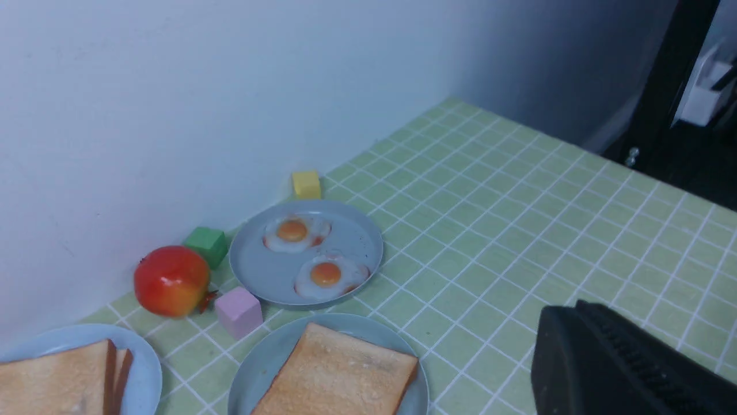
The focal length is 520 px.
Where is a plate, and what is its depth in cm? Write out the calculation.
Pixel: (265, 268)
Edge pixels: (230, 254), (382, 254)
Span in the image = 382 − 230 = 152 px
Physical span ≈ 18.5 cm
Depth = focal length × physical span ÷ span in the image = 520 × 18.5 ÷ 152 = 63.3 cm
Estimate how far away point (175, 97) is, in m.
0.542
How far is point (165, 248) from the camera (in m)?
0.550
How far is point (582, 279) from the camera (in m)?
0.628
